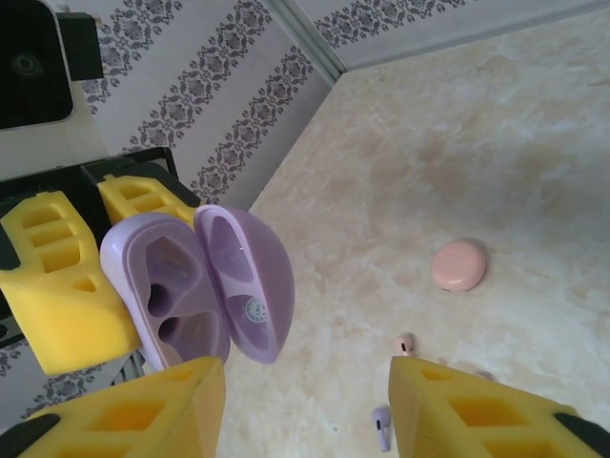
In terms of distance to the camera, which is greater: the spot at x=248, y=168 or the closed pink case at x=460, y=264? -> spot at x=248, y=168
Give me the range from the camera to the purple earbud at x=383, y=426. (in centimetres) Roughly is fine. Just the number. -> 32
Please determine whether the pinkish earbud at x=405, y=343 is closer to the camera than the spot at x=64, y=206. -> nope
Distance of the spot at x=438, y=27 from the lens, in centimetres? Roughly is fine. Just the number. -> 60
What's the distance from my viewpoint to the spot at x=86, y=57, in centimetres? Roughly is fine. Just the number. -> 15
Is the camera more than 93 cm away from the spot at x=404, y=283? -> nope
